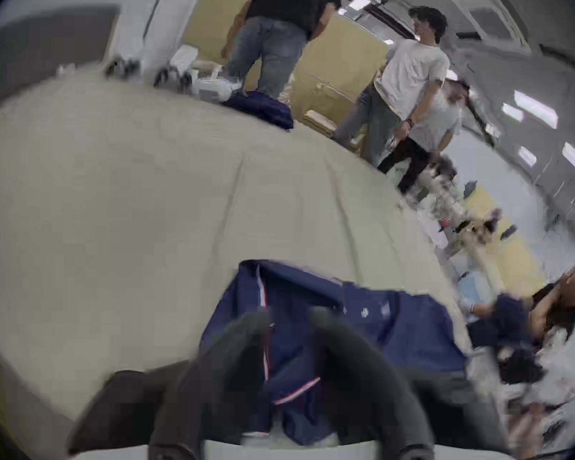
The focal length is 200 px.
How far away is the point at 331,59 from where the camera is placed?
1371 mm

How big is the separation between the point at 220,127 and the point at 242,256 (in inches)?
16.77

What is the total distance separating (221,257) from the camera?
0.269m

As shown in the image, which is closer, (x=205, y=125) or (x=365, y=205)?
(x=205, y=125)

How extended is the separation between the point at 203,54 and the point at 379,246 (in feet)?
6.805

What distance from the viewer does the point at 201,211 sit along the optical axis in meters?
0.302

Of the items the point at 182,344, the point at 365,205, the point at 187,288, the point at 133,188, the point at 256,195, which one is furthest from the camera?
the point at 365,205

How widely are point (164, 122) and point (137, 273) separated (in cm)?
42.3

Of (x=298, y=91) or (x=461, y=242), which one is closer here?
(x=298, y=91)

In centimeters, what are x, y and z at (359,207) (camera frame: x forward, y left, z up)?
(59.5, -22.2, 6.8)

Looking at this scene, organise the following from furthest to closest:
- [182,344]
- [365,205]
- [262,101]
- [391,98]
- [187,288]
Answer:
1. [391,98]
2. [262,101]
3. [365,205]
4. [187,288]
5. [182,344]

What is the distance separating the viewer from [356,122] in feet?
4.086

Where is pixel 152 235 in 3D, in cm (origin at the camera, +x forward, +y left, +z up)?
(23.5, 18.1, -0.9)

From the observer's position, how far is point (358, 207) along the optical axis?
588mm

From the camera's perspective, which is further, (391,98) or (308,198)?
(391,98)

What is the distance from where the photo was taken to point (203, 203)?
31.6 cm

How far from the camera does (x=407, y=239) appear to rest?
65.1 cm

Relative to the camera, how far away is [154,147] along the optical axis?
34.2cm

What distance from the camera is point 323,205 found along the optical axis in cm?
48.9

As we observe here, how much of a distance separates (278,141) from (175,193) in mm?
440

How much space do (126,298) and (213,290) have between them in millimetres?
107

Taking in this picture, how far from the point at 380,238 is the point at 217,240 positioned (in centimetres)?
43.9

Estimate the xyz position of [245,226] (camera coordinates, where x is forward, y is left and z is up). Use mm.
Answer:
(326, 69, 5)
